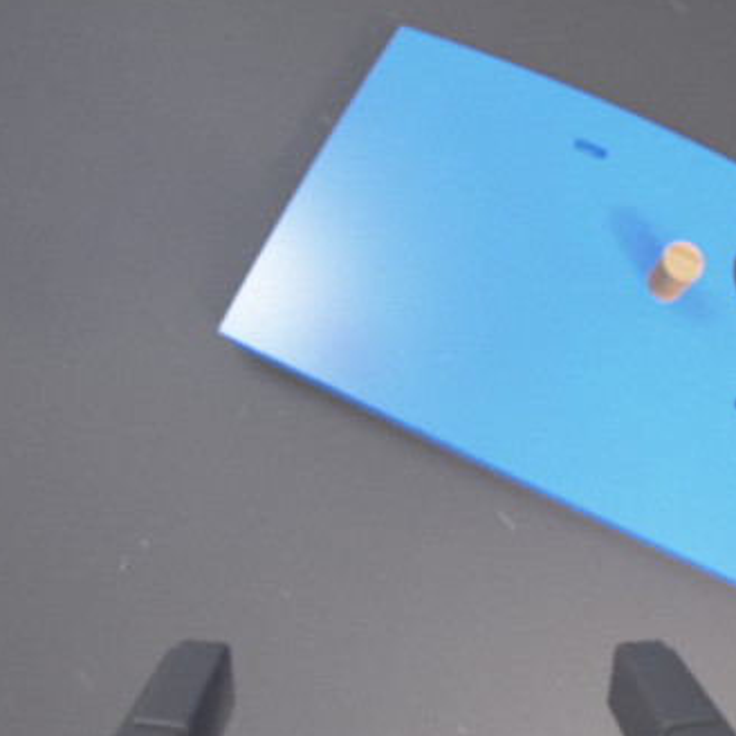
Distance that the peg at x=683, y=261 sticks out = 0.9 inches
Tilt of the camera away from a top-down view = 14°
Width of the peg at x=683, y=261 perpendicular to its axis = 0.5 inches
